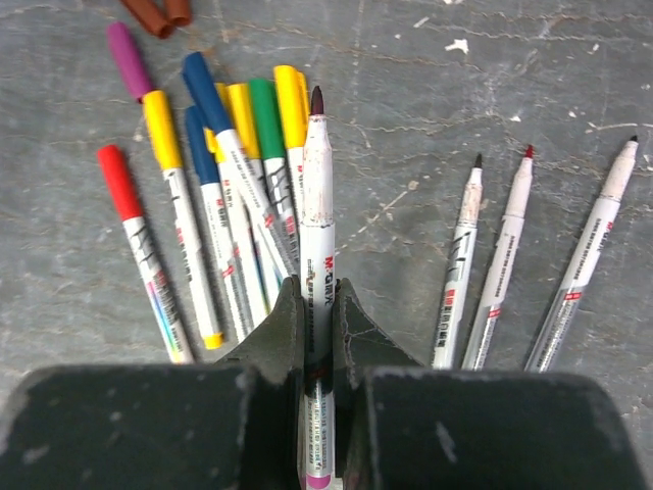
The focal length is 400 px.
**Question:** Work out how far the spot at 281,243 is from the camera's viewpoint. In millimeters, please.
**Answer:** 196 mm

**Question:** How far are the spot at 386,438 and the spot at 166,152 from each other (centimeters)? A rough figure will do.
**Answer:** 21 cm

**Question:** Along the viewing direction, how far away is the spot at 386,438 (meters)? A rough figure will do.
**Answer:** 0.03 m

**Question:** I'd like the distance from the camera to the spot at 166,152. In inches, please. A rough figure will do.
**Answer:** 8 in

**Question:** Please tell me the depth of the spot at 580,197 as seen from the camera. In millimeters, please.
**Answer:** 194 mm

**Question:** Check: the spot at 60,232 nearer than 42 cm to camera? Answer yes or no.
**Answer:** yes

